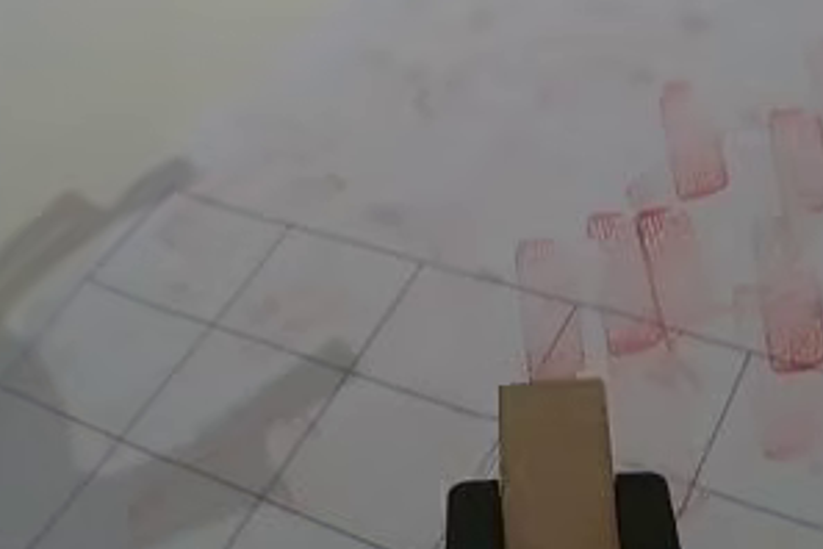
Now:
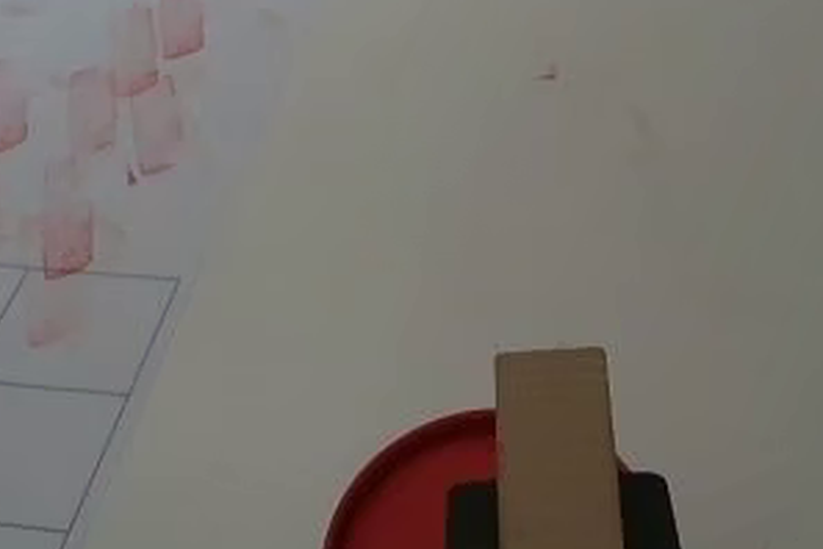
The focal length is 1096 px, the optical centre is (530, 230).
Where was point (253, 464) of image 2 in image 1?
out of view
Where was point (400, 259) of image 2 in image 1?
out of view
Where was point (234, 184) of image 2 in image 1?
out of view
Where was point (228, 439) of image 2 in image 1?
out of view
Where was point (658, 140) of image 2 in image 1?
out of view
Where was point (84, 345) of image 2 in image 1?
out of view
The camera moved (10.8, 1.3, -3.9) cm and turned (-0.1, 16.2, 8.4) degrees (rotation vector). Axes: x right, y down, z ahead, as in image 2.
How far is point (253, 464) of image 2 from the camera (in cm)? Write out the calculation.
Match in image 1: out of view, so can't triangulate
Estimated depth: about 23.4 cm
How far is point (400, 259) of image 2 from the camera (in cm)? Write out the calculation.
Match in image 1: out of view, so can't triangulate
Estimated depth: about 26.6 cm
